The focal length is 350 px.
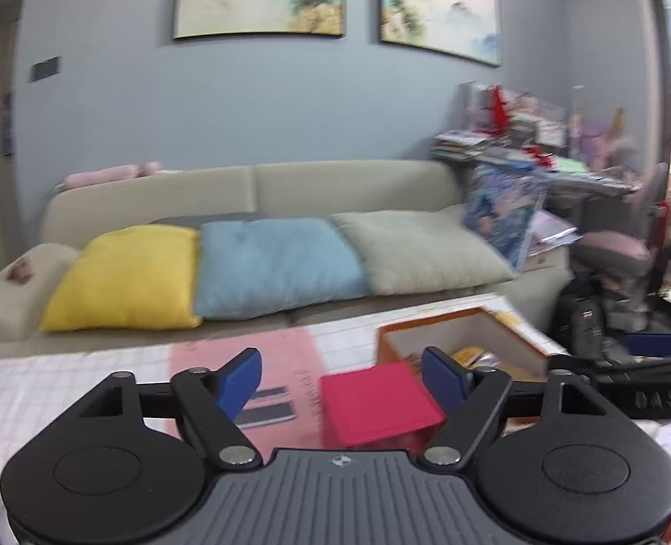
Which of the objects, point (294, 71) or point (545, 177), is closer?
point (545, 177)

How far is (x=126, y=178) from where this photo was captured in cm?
128.3

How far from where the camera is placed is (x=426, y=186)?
1558 millimetres

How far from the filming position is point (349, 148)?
1584mm

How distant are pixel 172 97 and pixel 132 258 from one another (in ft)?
2.958

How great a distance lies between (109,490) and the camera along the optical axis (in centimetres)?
4.3

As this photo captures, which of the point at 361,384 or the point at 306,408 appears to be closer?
the point at 361,384

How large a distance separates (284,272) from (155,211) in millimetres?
802

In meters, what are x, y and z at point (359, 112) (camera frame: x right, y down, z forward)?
(0.112, -0.762, 1.533)

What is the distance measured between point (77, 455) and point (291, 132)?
1.583 metres

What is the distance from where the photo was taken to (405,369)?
421 mm

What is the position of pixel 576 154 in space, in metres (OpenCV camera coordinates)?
(1.473, -0.722, 1.669)

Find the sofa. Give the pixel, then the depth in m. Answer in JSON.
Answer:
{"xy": [293, 188], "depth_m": 1.391}

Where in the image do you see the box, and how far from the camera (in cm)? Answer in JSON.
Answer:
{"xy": [471, 328], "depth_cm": 58.2}

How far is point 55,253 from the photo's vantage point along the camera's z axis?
990mm

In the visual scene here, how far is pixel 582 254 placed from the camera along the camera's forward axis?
4.560 feet

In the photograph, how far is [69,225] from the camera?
1123mm

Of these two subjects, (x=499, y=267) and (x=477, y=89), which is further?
(x=477, y=89)

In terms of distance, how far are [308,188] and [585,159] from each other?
5.586ft
